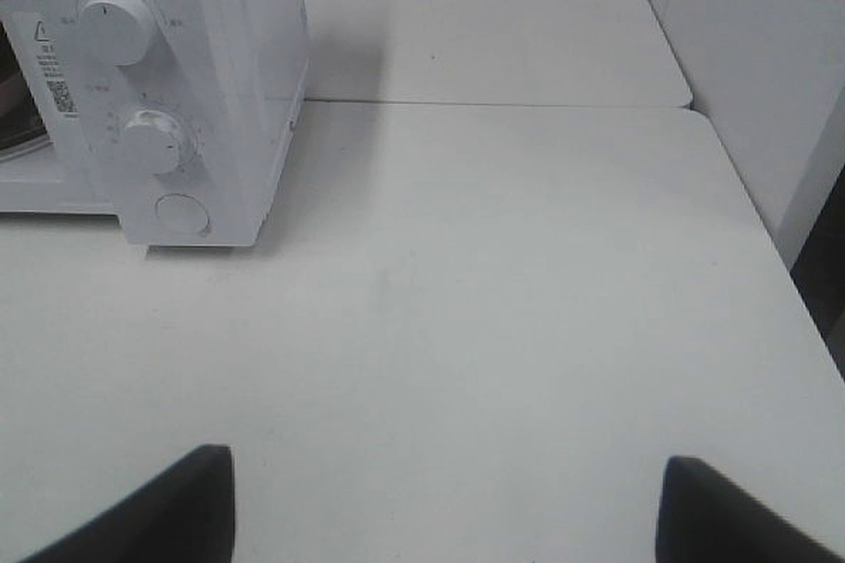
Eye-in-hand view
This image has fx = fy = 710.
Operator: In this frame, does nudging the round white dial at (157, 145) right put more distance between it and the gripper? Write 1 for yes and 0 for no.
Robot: 0
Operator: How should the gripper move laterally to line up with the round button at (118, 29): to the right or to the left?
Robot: Left
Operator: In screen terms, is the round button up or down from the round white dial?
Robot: Up
